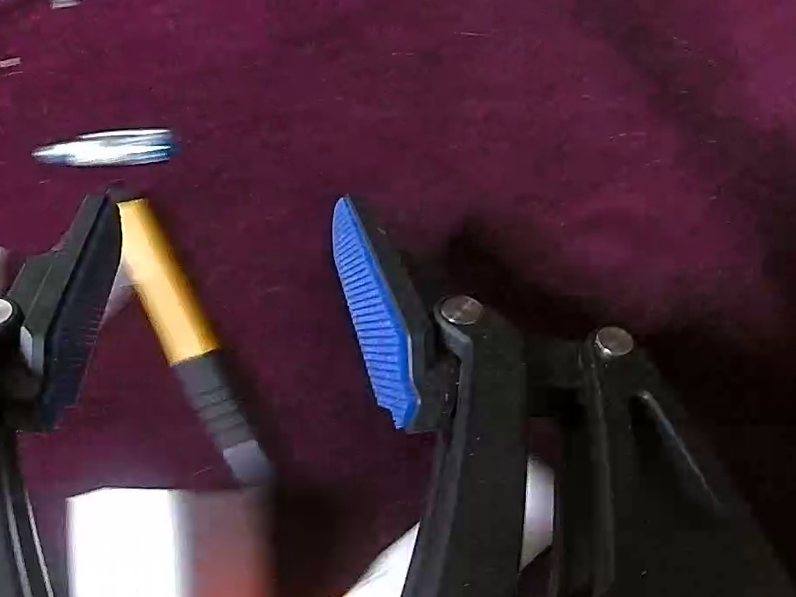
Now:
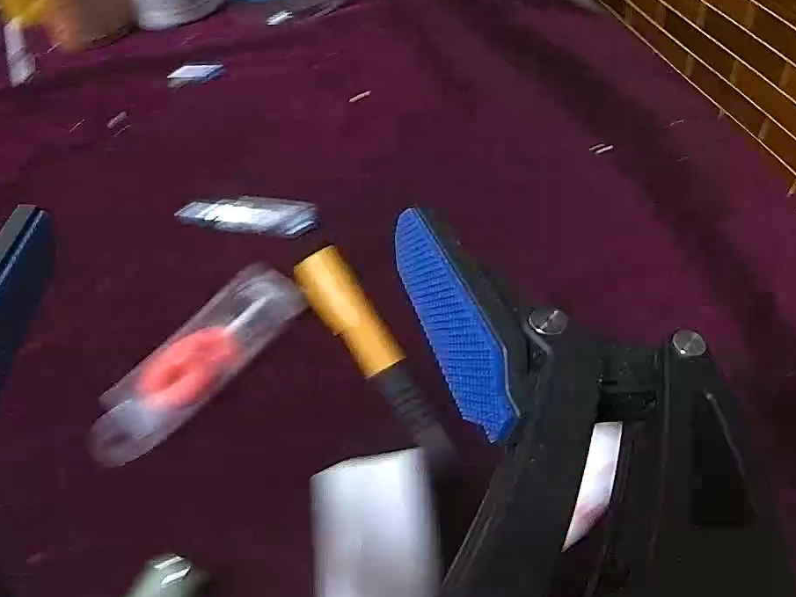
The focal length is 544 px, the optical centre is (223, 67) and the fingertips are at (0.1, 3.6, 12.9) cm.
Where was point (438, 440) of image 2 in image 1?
[254, 458]
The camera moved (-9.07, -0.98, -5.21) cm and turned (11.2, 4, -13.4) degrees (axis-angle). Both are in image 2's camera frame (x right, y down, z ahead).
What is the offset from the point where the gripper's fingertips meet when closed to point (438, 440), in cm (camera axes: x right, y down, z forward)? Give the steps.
Match in image 1: (254, 458)
Lens distortion: too large to triangulate
Depth by eye ≈ 15.0 cm
Right of the camera ≈ 7.7 cm
Down from the camera ≈ 13.4 cm
Offset = (right, down, depth) − fingertips = (7.7, 13.4, 15.0) − (0.1, 3.6, 12.9) = (7.6, 9.8, 2.1) cm
Between the fingers? no
